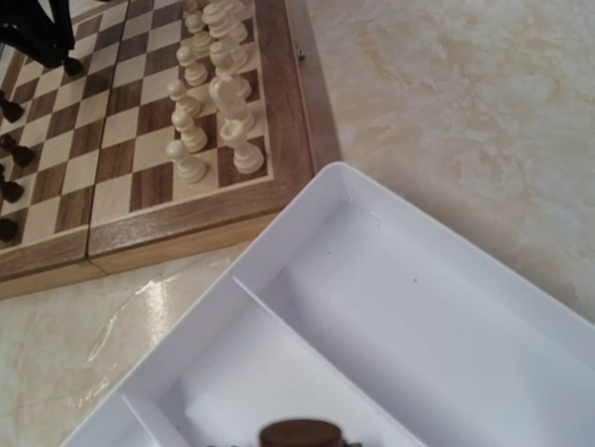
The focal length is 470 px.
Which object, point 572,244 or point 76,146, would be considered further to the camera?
point 76,146

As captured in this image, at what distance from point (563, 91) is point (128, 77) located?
0.310 metres

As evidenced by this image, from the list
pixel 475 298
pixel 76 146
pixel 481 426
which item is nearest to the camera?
pixel 481 426

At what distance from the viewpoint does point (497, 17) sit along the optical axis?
31.4 cm

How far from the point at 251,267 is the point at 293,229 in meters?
0.030

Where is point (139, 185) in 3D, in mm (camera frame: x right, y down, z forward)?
(-96, -24, 288)

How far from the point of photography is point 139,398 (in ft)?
0.747

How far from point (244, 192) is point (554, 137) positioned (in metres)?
0.184

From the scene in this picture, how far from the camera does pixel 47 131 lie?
0.348m

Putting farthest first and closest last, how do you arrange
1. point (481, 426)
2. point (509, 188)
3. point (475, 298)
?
point (509, 188) > point (475, 298) > point (481, 426)

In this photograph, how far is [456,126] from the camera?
278 mm

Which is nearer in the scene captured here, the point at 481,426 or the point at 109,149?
the point at 481,426

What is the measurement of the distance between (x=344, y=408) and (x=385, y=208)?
0.102 meters

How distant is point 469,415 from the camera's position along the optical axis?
0.199 metres

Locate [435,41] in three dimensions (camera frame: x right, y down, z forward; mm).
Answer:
(101, -129, 317)

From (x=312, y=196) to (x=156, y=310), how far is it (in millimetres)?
115

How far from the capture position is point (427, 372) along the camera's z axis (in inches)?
8.42

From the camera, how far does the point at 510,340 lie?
0.689 ft

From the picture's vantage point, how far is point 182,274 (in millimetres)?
279

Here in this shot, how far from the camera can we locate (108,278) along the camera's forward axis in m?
0.292

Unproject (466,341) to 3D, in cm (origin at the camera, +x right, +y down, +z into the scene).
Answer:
(8.3, 5.6, 21.6)

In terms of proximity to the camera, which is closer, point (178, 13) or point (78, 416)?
point (78, 416)

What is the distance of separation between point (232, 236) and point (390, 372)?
0.379 feet
